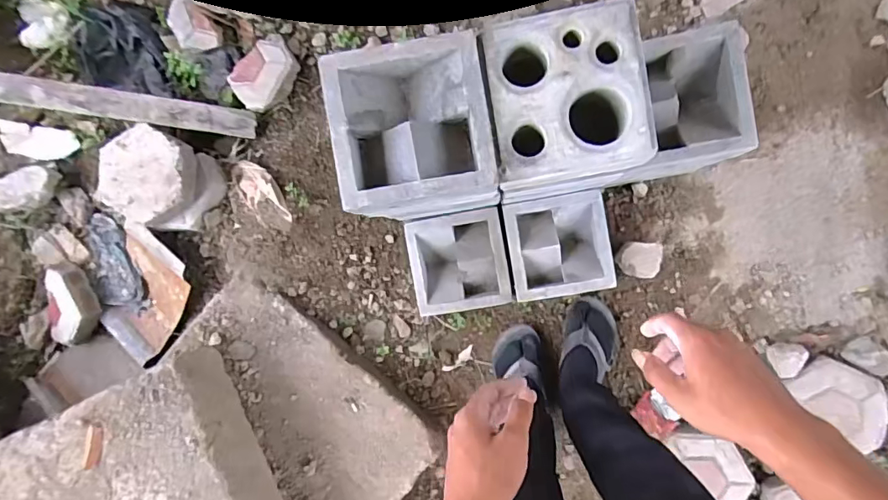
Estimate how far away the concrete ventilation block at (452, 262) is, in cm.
108.4
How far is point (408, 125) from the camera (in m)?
0.62
